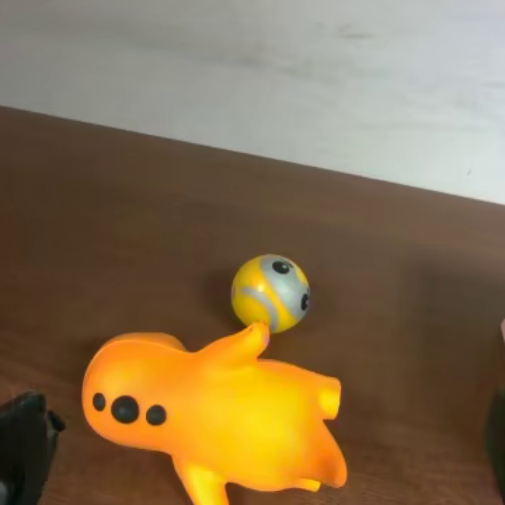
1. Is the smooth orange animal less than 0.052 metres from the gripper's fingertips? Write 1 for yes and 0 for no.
0
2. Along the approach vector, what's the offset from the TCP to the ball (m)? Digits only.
0.195
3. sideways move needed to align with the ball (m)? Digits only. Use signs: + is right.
-0.003
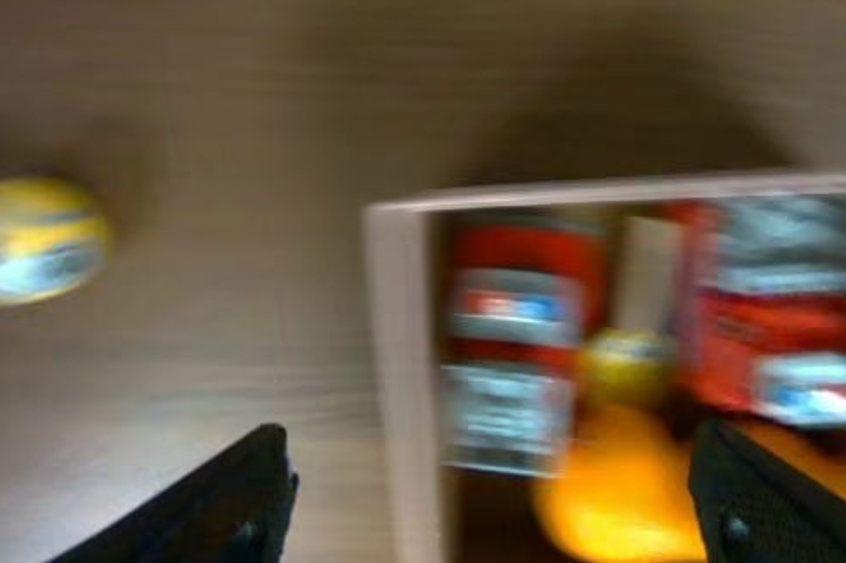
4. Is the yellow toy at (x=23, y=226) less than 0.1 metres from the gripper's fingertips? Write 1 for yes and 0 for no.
0
